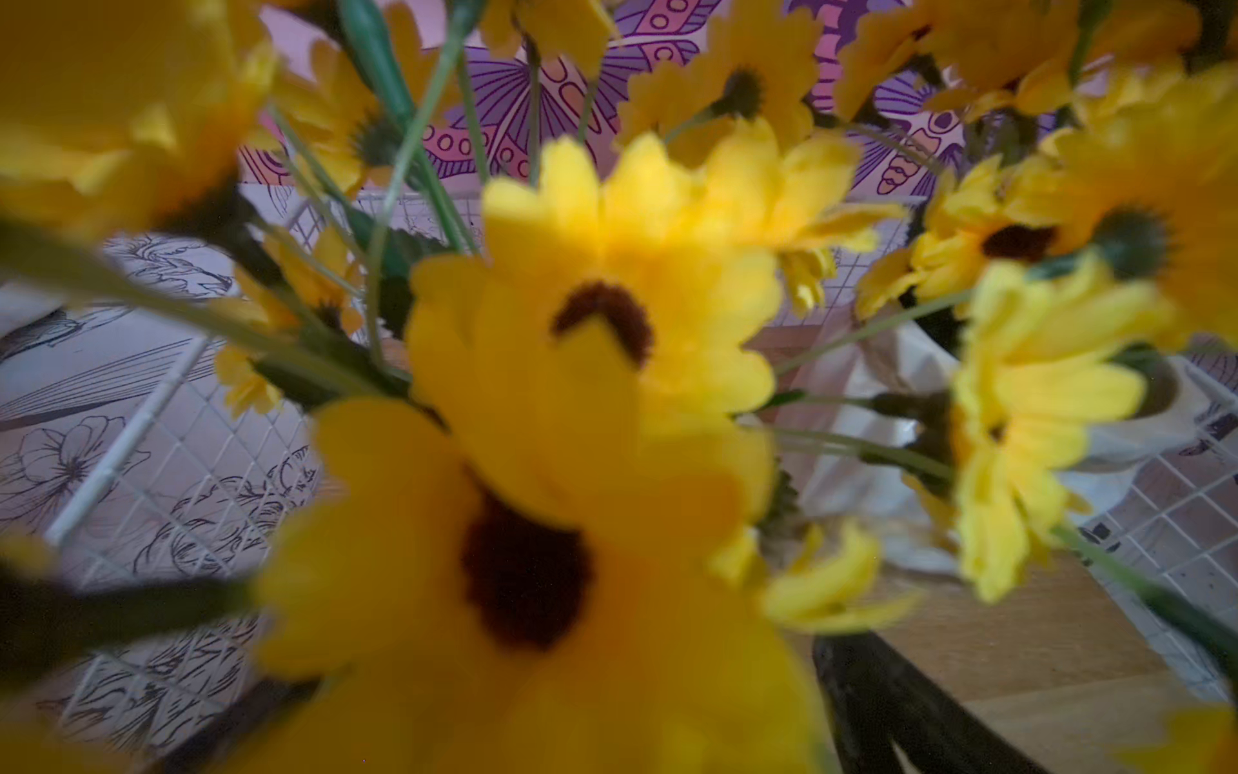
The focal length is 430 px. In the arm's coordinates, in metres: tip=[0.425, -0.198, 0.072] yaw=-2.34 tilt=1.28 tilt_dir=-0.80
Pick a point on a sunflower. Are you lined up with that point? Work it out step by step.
Sunflower: at (1098, 189)
Going straight down, the gripper lands at: (584, 690)
Gap right in the image: about 0.085 m
Gap up in the image: about 0.046 m
Image right, in the arm's axes = (cos(yaw), sin(yaw)) = (cos(-2.34), sin(-2.34)) = (-0.696, -0.718)
Image up, in the arm's axes = (-sin(yaw), cos(yaw)) = (0.718, -0.696)
Move = gap right * image right + gap up * image up = 0.085 * (-0.696, -0.718) + 0.046 * (0.718, -0.696) = (-0.026, -0.093) m
Goal = tip + move = (0.425, -0.198) + (-0.026, -0.093) = (0.399, -0.291) m
Length of the move = sqrt((-0.026)^2 + (-0.093)^2) = 0.097 m
Lined up (within 0.02 m)? 0.097 >= 0.02, so no
